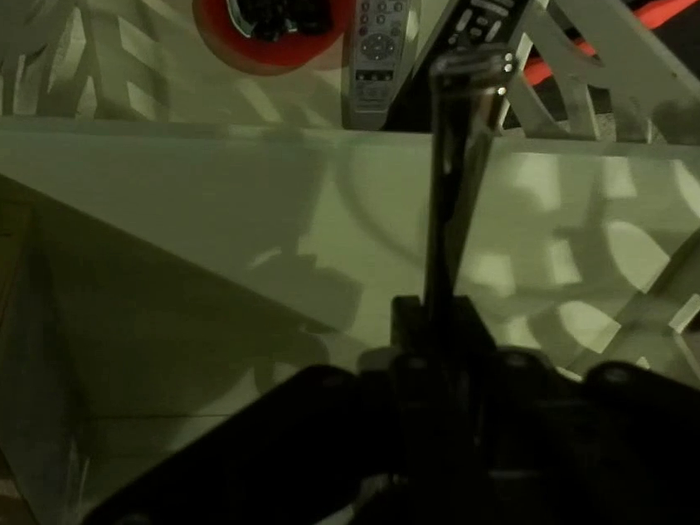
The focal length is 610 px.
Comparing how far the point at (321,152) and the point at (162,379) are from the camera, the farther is the point at (162,379).
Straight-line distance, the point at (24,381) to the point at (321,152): 6.2 inches.
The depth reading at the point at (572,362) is 15.8 inches.
